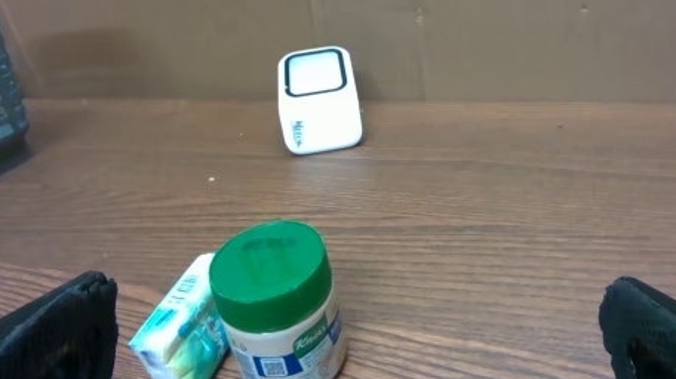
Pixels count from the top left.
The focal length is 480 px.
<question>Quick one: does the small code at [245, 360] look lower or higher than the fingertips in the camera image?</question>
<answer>lower</answer>
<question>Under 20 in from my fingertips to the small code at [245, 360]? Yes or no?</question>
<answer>yes</answer>
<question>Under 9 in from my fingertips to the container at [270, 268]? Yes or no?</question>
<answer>yes</answer>
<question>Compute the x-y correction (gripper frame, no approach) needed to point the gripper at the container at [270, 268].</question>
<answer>left: 2.2 in / down: 4.3 in</answer>
